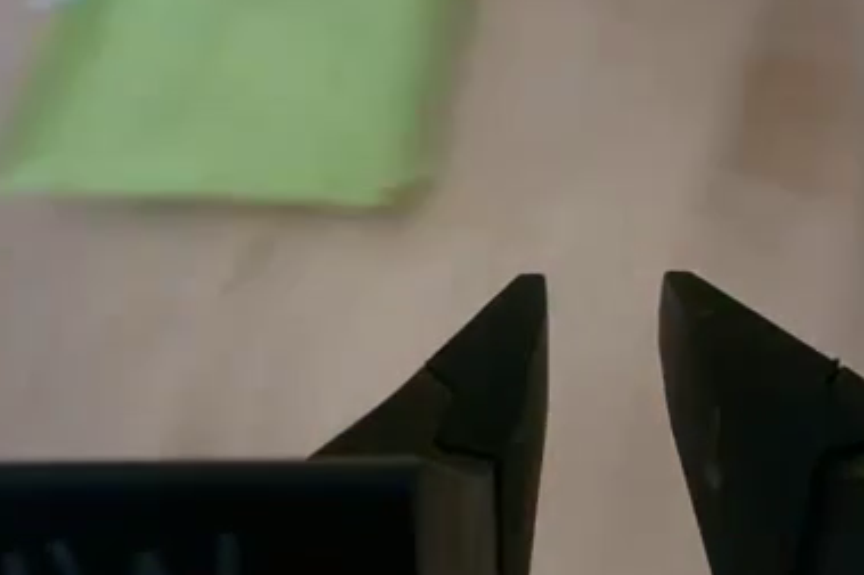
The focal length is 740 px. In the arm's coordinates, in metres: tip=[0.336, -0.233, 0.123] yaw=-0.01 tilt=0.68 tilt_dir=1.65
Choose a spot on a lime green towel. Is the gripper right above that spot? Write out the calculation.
Lime green towel: at (238, 78)
Where the gripper would land: (595, 377)
Error right in the image ~ -0.129 m
Error up in the image ~ 0.109 m
Image right, in the arm's axes = (cos(yaw), sin(yaw)) = (cos(-0.01), sin(-0.01)) = (1.000, -0.010)
Image up, in the arm's axes = (-sin(yaw), cos(yaw)) = (0.010, 1.000)
Move = error right * image right + error up * image up = -0.129 * (1.000, -0.010) + 0.109 * (0.010, 1.000) = (-0.128, 0.110) m
Target = tip + move = (0.336, -0.233) + (-0.128, 0.110) = (0.208, -0.123) m
Distance to move = sqrt((-0.128)**2 + 0.110**2) = 0.169 m
Lined up (within 0.02 m)? 0.169 >= 0.02, so no
